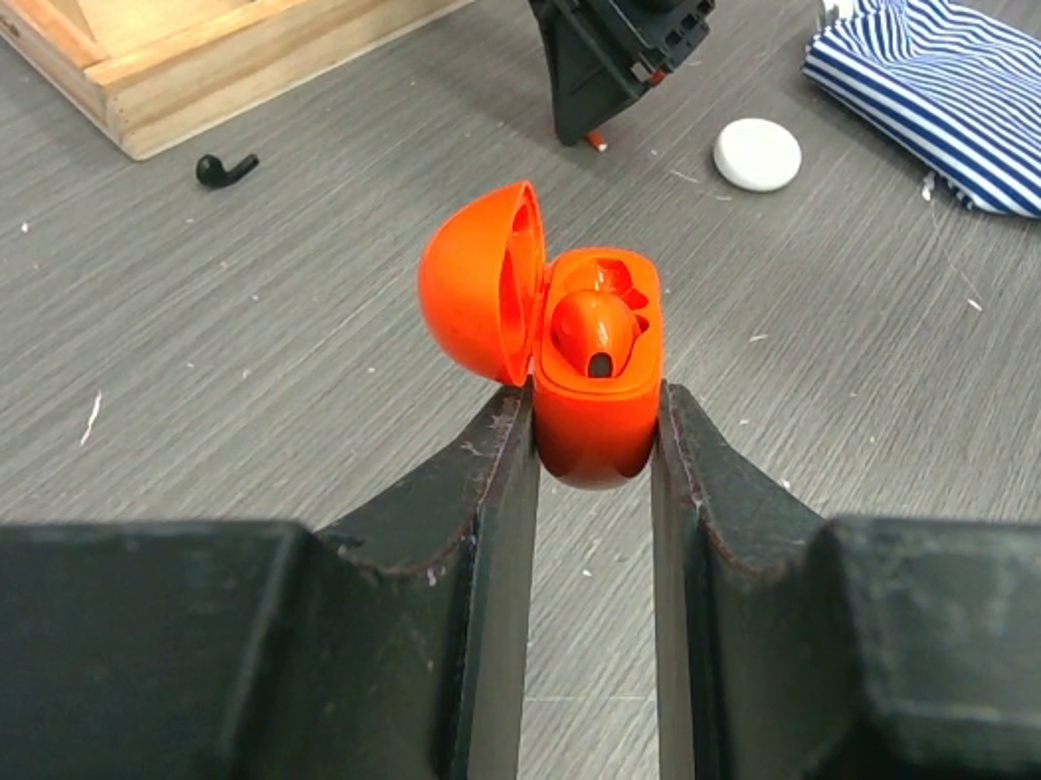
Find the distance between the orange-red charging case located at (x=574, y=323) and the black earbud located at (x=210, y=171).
Estimated: 13.6 inches.

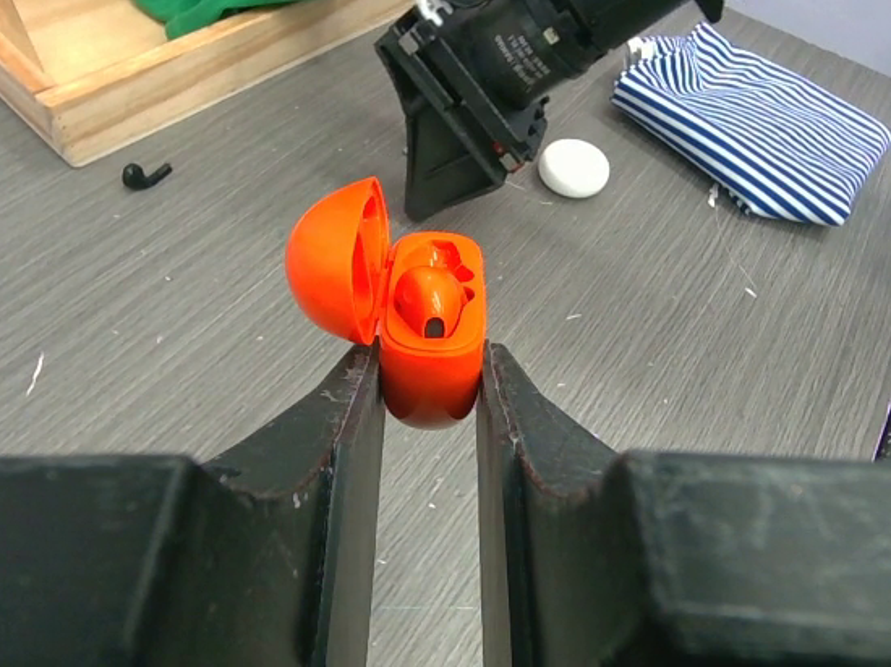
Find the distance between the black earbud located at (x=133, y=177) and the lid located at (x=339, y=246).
Estimated: 13.4 inches.

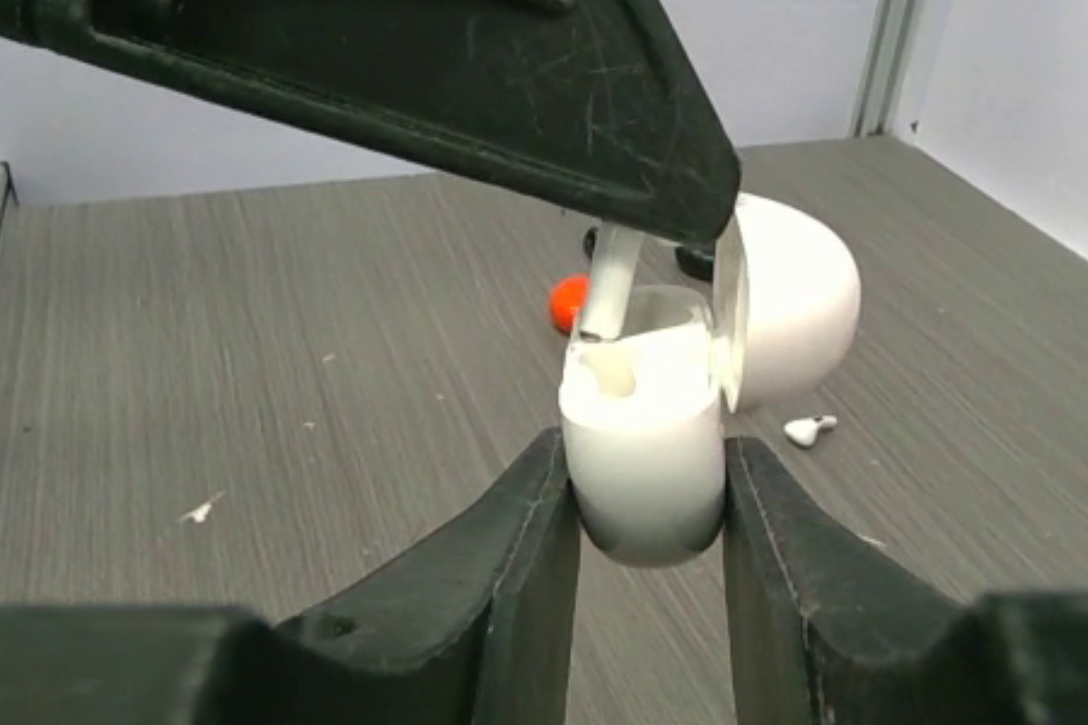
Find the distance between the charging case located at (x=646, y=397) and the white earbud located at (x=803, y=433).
Estimated: 14.9 inches.

